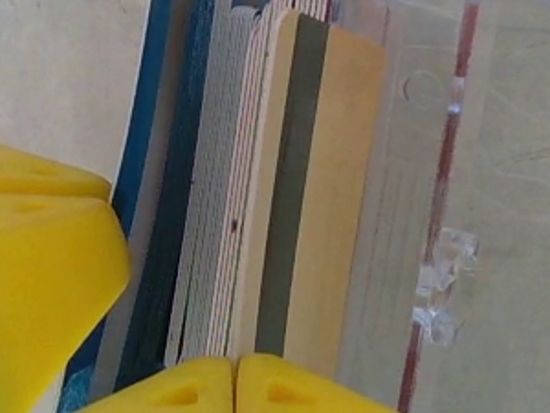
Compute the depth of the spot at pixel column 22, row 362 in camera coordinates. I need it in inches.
4.2
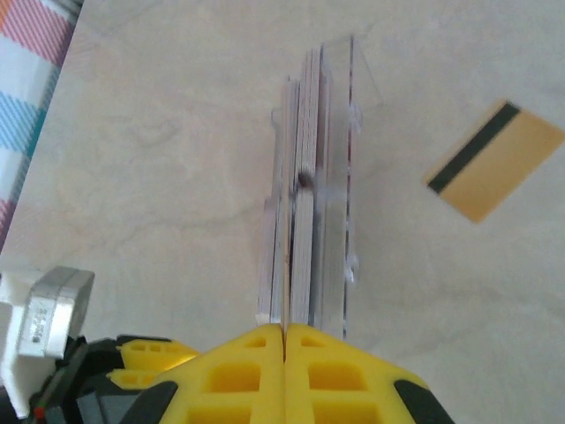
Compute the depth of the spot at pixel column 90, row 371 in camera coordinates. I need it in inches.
8.9
